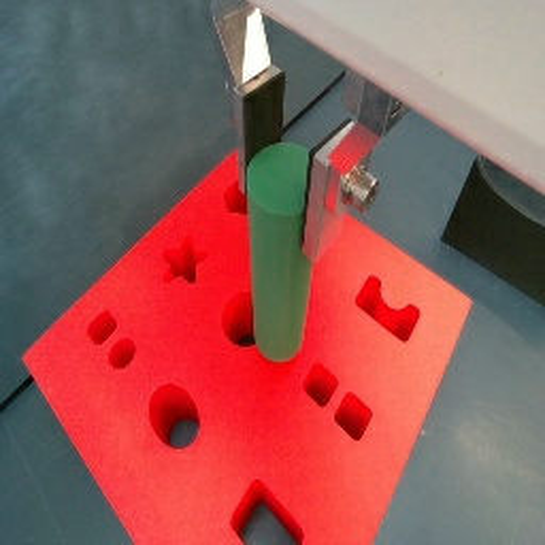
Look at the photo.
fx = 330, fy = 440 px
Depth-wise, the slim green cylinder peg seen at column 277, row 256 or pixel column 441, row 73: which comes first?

pixel column 441, row 73

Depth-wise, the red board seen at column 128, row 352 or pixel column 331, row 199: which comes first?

pixel column 331, row 199

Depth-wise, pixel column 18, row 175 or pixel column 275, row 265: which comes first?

pixel column 275, row 265

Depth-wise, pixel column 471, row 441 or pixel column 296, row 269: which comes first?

pixel column 296, row 269

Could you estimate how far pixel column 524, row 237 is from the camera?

Its depth is about 279 millimeters.

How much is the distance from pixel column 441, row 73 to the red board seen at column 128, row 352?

Around 236 millimeters.

